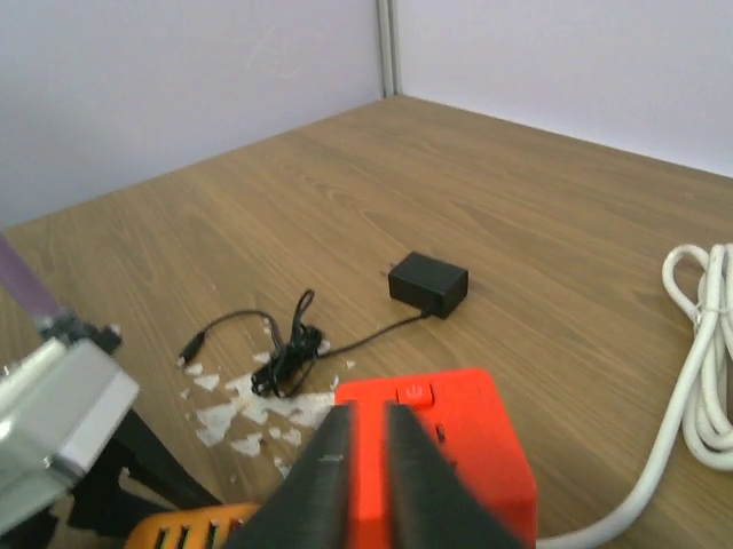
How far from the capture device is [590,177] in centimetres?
46.5

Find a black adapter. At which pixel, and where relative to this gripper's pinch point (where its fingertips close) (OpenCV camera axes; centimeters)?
(426, 285), offset (4.0, -2.7, 21.8)

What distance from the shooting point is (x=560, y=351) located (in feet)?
0.940

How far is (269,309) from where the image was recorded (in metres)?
0.352

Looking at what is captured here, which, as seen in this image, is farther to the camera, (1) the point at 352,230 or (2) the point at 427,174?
(2) the point at 427,174

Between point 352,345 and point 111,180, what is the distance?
49.0 centimetres

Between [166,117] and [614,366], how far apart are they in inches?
24.33

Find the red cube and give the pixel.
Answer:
[475,447]

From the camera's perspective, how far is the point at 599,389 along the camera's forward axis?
261 mm

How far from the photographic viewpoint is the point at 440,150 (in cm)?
56.5

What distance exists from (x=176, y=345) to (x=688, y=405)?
327mm

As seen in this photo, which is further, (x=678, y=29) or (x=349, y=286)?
(x=678, y=29)

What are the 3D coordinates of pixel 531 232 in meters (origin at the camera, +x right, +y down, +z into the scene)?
(0.145, -0.039, 0.397)

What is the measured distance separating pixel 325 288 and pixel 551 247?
192 mm

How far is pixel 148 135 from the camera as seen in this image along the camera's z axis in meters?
0.613

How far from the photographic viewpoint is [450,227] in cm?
41.9

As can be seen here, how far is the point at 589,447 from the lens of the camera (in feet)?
0.764

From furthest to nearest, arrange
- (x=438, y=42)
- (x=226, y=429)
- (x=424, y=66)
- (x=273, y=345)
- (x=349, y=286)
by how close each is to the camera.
(x=424, y=66) → (x=438, y=42) → (x=349, y=286) → (x=273, y=345) → (x=226, y=429)

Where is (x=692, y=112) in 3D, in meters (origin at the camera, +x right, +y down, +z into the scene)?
(0.336, -0.170, 0.460)
